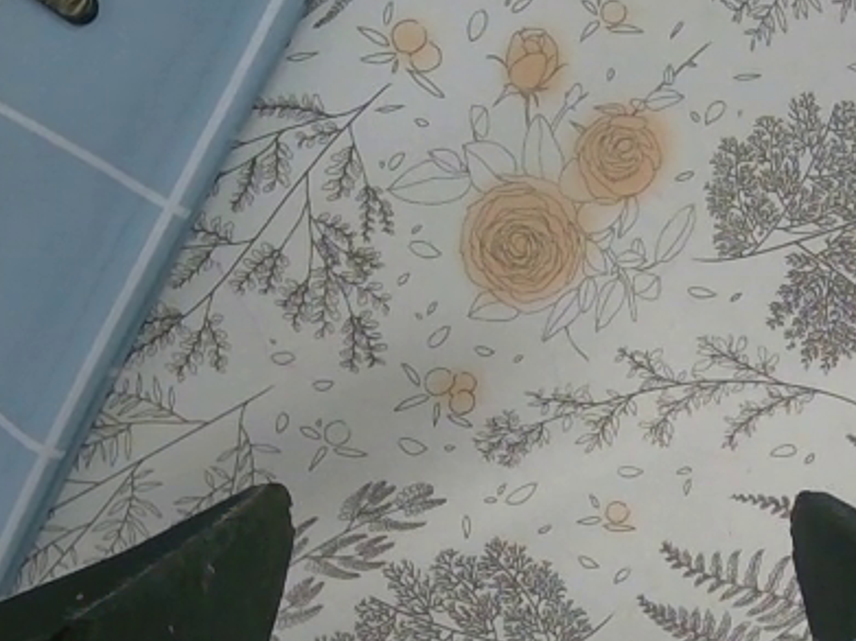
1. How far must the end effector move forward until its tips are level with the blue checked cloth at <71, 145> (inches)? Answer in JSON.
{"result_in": 5.6}
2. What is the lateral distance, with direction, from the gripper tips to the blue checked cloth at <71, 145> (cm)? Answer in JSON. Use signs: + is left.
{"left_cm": 14.3}
